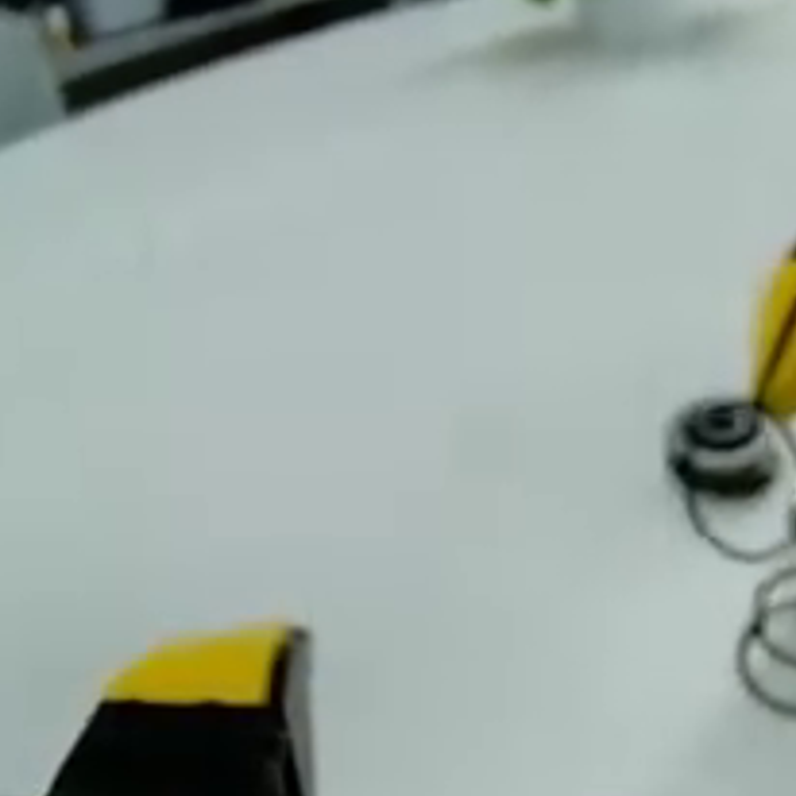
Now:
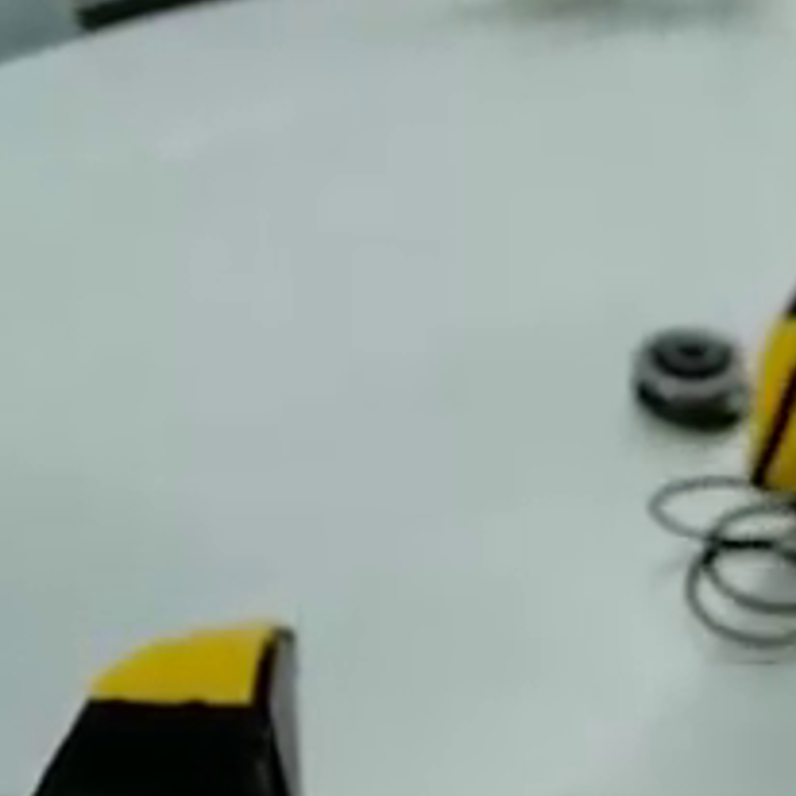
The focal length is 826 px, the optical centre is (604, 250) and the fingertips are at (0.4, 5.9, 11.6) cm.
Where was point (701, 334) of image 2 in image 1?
[729, 403]
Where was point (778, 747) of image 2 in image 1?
out of view
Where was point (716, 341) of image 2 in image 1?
[739, 408]
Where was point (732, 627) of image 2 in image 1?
[781, 697]
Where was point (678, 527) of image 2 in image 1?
[721, 597]
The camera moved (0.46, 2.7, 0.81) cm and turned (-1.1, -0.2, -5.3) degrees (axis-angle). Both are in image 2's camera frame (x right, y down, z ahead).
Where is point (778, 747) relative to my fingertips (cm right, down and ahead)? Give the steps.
Match in image 1: out of view, so can't triangulate
Depth by eye ≈ 17.9 cm
Right of the camera ≈ 4.4 cm
Down from the camera ≈ 12.6 cm
Offset = (right, down, depth) − fingertips = (4.4, 12.6, 17.9) − (0.4, 5.9, 11.6) = (4.0, 6.7, 6.3) cm
Would closing now pinch that exact spot? no
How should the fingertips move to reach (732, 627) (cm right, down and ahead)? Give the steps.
Match in image 1: (781, 697)
Lens distortion: too large to triangulate
Depth by eye ≈ 21.5 cm
Right of the camera ≈ 3.6 cm
Down from the camera ≈ 10.7 cm
Offset = (right, down, depth) − fingertips = (3.6, 10.7, 21.5) − (0.4, 5.9, 11.6) = (3.2, 4.8, 9.9) cm
Would closing now pinch that exact spot? no
